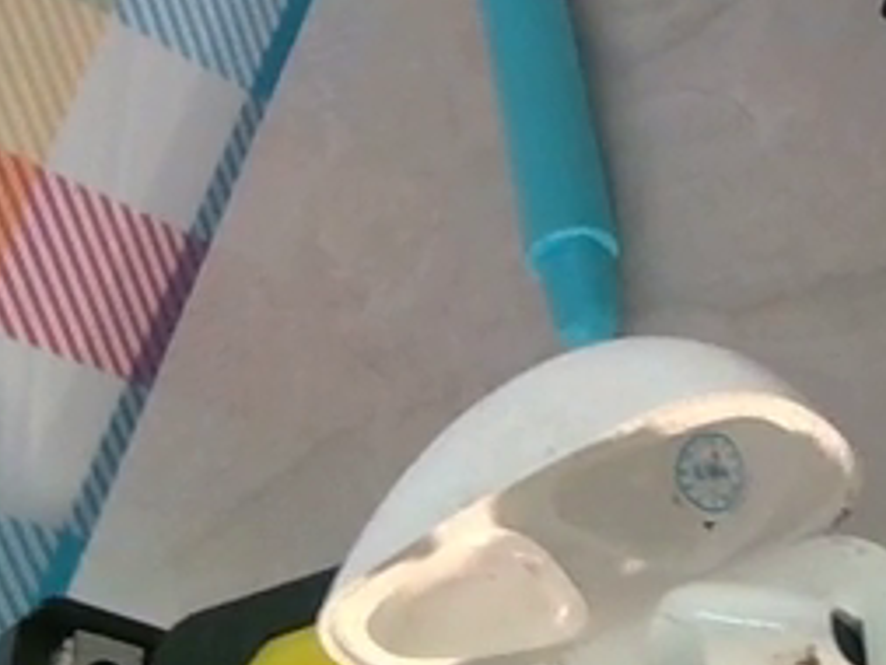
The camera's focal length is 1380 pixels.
Q1. The gripper's maximum opening is 4 centimeters. Is the white lid too wide to go between the fingers?
A1. no

Q2. Without touching the camera, which way should the white lid be moved sideways so that it's centred horizontally in the frame?
A2. left

